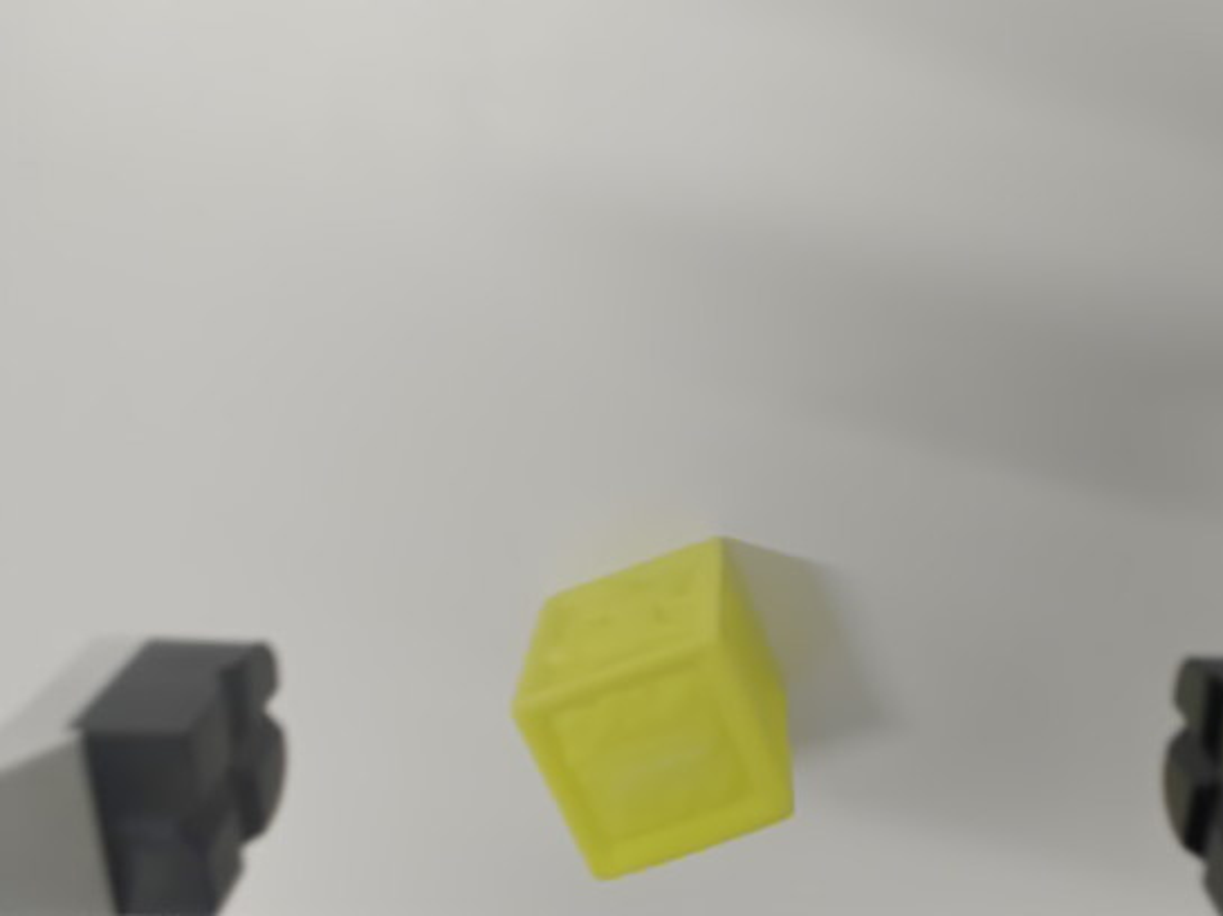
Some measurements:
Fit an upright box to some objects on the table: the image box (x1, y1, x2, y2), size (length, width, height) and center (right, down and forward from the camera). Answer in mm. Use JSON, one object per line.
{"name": "yellow cube", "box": [514, 539, 792, 878], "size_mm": [59, 58, 52], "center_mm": [15, 63, 308]}

